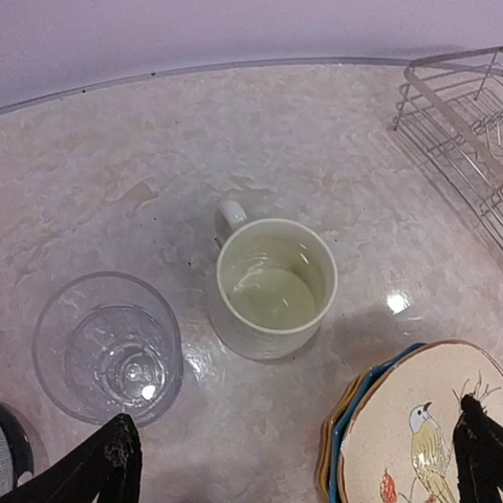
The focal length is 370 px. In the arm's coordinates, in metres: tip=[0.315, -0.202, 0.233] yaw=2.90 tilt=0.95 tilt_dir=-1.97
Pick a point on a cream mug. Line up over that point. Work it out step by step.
Cream mug: at (272, 292)
Where the gripper would land: (241, 431)
Offset right in the picture ≈ 0.026 m
Offset up in the picture ≈ 0.127 m
Picture right, in the arm's axes = (cos(yaw), sin(yaw)) = (cos(2.90), sin(2.90)) = (-0.971, 0.239)
Picture up, in the arm's axes = (-sin(yaw), cos(yaw)) = (-0.239, -0.971)
Move = offset right × picture right + offset up × picture up = 0.026 × (-0.971, 0.239) + 0.127 × (-0.239, -0.971) = (-0.056, -0.117) m
Target = tip + move = (0.315, -0.202) + (-0.056, -0.117) = (0.259, -0.319) m
Distance to move = √((-0.056)² + (-0.117)²) = 0.130 m
Already lined up (within 0.02 m)? 0.130 ≥ 0.02, so no
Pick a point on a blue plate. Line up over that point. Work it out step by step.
Blue plate: at (372, 376)
Where the gripper would land: (241, 431)
Offset right in the picture ≈ 0.090 m
Offset up in the picture ≈ 0.038 m
Picture right, in the arm's axes = (cos(yaw), sin(yaw)) = (cos(2.90), sin(2.90)) = (-0.971, 0.239)
Picture up, in the arm's axes = (-sin(yaw), cos(yaw)) = (-0.239, -0.971)
Move = offset right × picture right + offset up × picture up = 0.090 × (-0.971, 0.239) + 0.038 × (-0.239, -0.971) = (-0.096, -0.015) m
Target = tip + move = (0.315, -0.202) + (-0.096, -0.015) = (0.219, -0.217) m
Distance to move = √((-0.096)² + (-0.015)²) = 0.097 m
Already lined up (within 0.02 m)? 0.097 ≥ 0.02, so no
